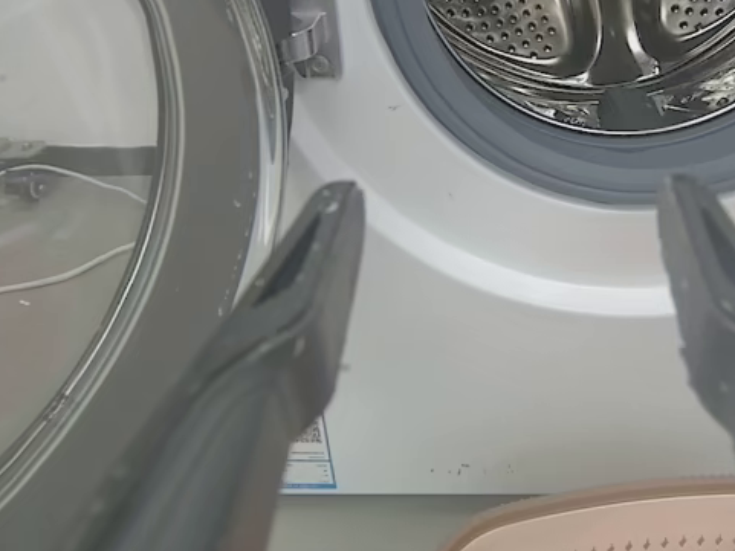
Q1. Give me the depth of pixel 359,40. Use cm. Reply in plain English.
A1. The camera is 44.9 cm from pixel 359,40.

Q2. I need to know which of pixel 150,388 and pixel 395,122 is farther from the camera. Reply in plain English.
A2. Pixel 395,122 is deeper.

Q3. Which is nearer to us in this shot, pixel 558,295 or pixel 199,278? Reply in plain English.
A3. Pixel 199,278 is closer to the camera.

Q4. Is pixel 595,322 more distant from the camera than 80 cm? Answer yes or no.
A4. No.

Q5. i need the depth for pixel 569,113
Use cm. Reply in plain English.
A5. Close to 51.1 cm.

